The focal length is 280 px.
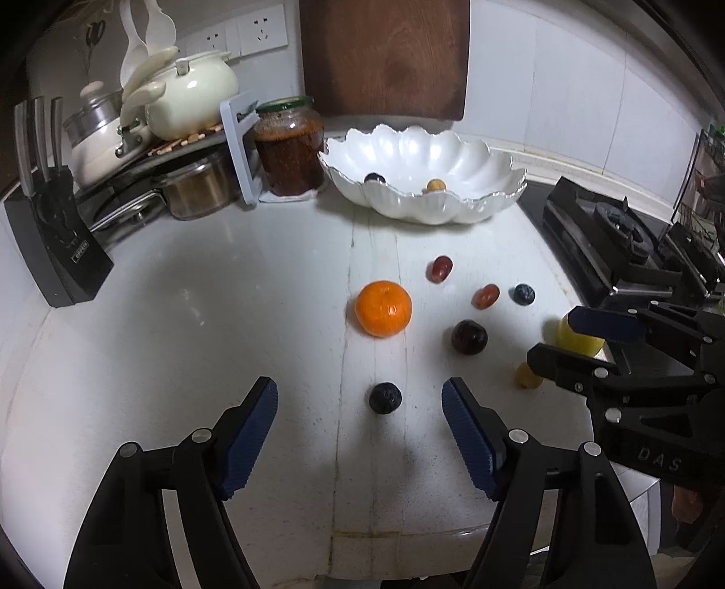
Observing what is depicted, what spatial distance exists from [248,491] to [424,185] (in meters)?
0.427

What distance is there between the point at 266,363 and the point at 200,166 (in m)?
0.303

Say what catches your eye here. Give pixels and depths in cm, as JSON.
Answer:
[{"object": "white tabletop", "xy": [204, 317], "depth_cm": 24.8}, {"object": "dark blueberry", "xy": [384, 398], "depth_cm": 17.9}]

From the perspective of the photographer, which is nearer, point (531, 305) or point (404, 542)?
point (404, 542)

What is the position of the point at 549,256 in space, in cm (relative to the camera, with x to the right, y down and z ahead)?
(24.0, -6.4, 28.7)

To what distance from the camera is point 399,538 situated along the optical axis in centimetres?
12.7

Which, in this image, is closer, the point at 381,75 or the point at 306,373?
the point at 306,373

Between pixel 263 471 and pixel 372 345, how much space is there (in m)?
0.128

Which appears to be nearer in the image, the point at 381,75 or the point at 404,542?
the point at 404,542

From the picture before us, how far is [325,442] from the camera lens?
0.173 metres

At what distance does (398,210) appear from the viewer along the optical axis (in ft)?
0.922

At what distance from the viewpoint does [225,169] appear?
349 millimetres

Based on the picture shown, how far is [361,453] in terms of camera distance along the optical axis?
0.548 feet

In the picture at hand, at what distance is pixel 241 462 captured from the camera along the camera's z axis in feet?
0.233

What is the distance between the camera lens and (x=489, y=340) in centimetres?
21.9

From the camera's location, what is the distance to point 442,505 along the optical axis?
13.9 cm

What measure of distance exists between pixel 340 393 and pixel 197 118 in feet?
1.333

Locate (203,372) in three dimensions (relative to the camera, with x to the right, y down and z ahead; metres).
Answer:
(-0.134, 0.056, 0.208)
